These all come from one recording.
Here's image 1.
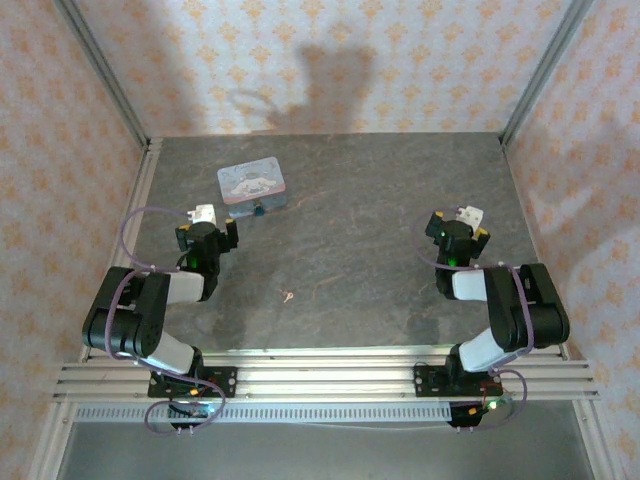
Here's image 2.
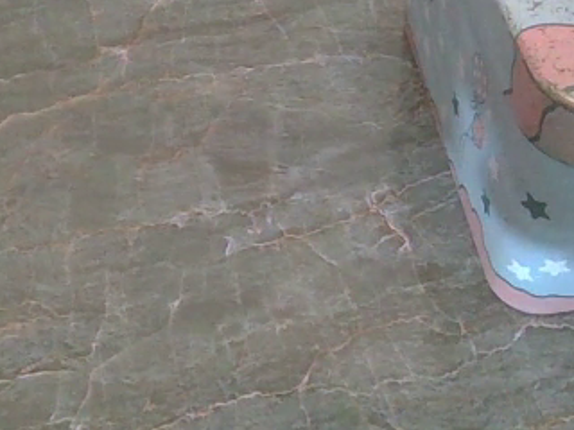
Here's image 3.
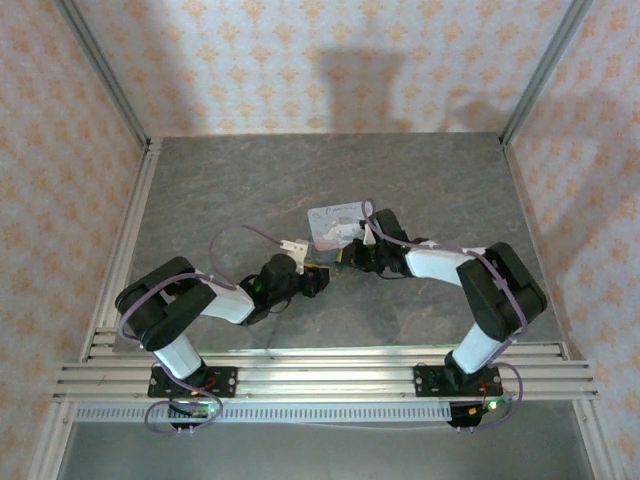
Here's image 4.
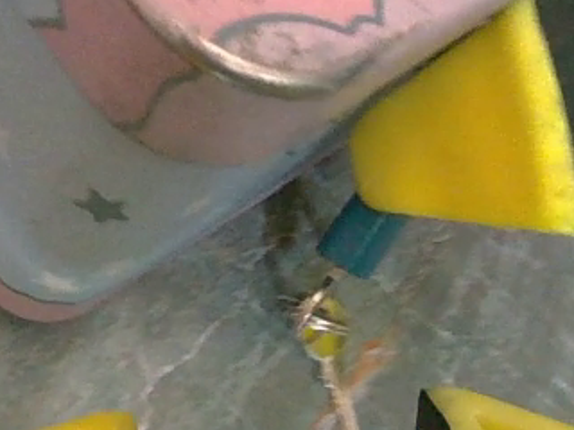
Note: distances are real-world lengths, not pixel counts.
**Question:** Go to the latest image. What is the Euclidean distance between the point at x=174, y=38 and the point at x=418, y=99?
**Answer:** 62 mm

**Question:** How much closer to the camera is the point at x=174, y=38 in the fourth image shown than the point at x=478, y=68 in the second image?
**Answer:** 98 mm

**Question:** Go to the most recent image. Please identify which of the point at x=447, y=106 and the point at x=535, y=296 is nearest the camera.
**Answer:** The point at x=447, y=106

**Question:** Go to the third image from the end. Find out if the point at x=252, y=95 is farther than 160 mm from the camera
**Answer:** Yes

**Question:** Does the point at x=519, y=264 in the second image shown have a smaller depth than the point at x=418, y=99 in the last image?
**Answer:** No

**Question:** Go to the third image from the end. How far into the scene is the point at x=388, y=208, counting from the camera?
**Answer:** 202 mm

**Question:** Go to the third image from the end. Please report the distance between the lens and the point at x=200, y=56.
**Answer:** 247 mm

